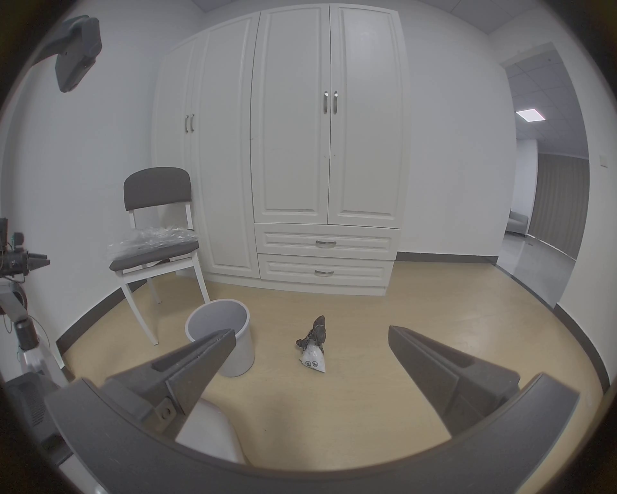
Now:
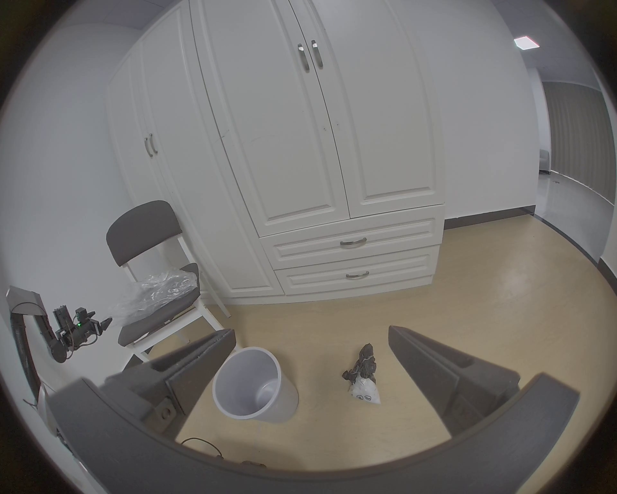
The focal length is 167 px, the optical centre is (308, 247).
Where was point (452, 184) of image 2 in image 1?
[420, 223]
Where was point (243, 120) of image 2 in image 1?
[271, 132]
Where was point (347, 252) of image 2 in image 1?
[319, 251]
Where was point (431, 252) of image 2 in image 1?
[385, 266]
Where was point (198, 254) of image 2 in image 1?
[196, 225]
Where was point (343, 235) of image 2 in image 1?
[319, 236]
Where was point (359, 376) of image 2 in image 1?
[310, 343]
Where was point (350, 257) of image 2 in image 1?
[321, 255]
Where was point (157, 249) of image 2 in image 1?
[159, 212]
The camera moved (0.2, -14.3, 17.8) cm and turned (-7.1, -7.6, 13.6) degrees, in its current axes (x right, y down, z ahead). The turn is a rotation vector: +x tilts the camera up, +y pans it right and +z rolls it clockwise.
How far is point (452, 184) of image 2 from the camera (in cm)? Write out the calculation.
Same point in image 1: (420, 223)
Lens distortion: too large to triangulate
Depth ≈ 95.2 cm
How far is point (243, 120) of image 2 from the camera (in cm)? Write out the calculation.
Same point in image 1: (271, 132)
Lens distortion: too large to triangulate
Depth ≈ 48.0 cm
